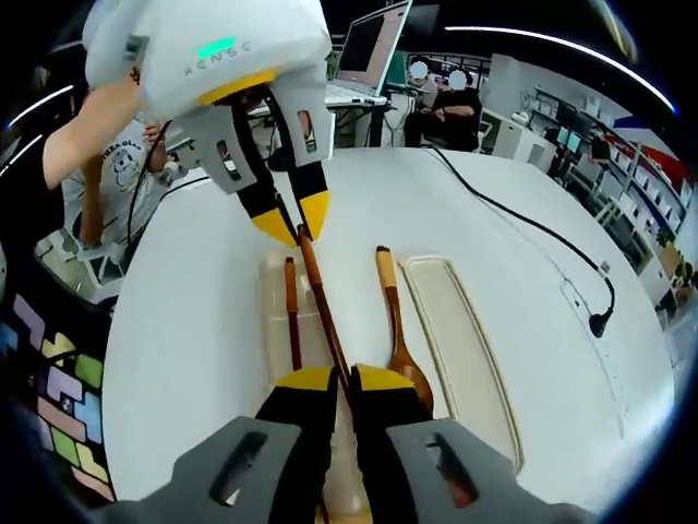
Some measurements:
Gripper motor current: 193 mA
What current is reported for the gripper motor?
The reported gripper motor current is 193 mA.
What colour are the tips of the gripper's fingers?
Yellow.
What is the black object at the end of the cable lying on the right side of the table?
It is an electrical plug.
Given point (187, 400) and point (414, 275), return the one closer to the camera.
point (187, 400)
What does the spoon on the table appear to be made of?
The spoon appears to be made of wood.
